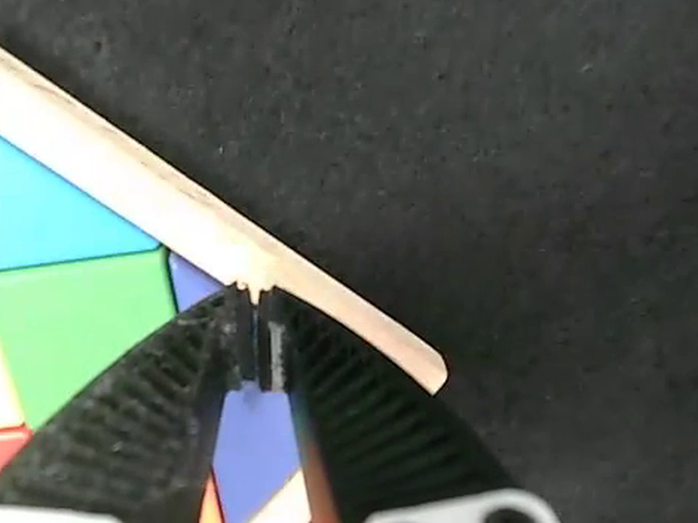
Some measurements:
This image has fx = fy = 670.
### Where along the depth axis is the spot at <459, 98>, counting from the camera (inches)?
4.9

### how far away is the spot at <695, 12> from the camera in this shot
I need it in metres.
0.124

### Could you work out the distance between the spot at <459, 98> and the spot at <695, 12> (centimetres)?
4.4

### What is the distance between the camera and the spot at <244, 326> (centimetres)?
12.5

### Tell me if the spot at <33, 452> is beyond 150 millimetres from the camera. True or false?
false

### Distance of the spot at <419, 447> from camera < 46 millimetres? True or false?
false

